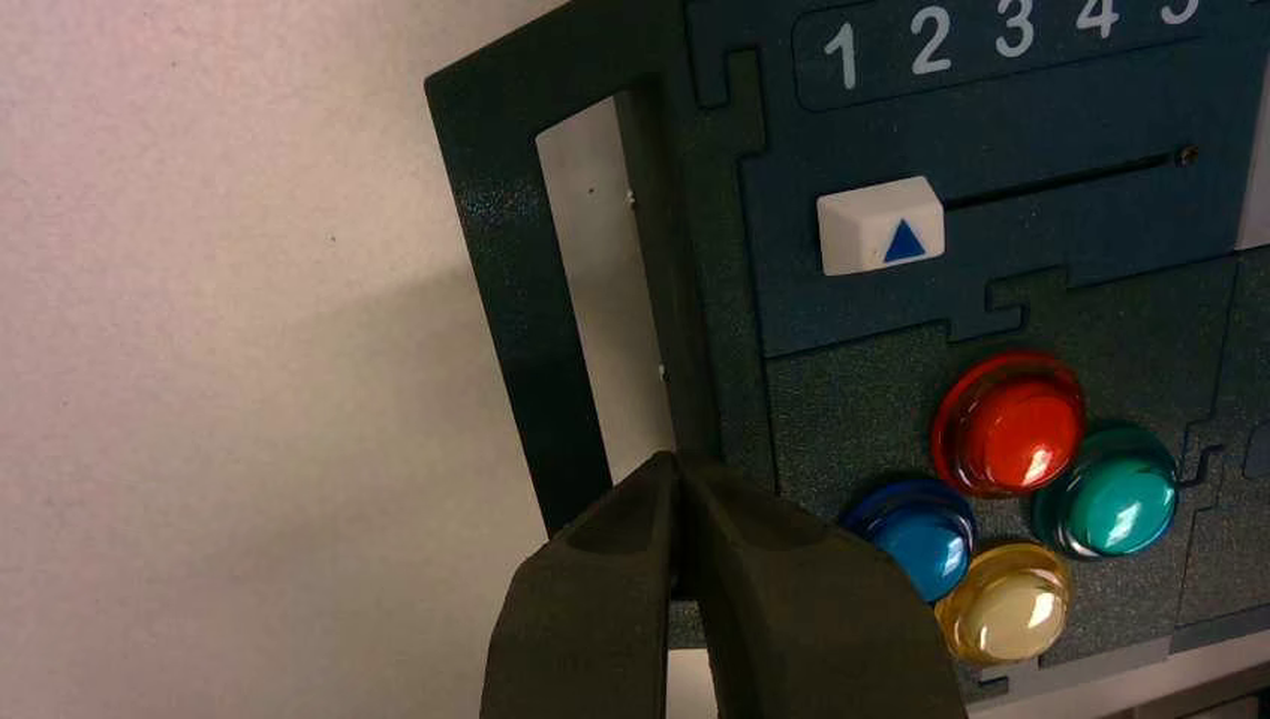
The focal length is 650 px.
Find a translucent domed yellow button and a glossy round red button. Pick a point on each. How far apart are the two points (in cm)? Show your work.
Translucent domed yellow button: at (1007, 616), depth ≈ 14.3 cm
Glossy round red button: at (1022, 435), depth ≈ 12.5 cm
Difference across the image ≈ 4.3 cm
Depth difference = 14.3 - 12.5 = 1.8 cm
Straight-line distance = √(difference across the image² + depth difference²) = √(4.3² + 1.8²) = 4.7 cm
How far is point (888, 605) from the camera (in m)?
0.073
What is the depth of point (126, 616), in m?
0.221
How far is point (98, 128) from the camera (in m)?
0.174
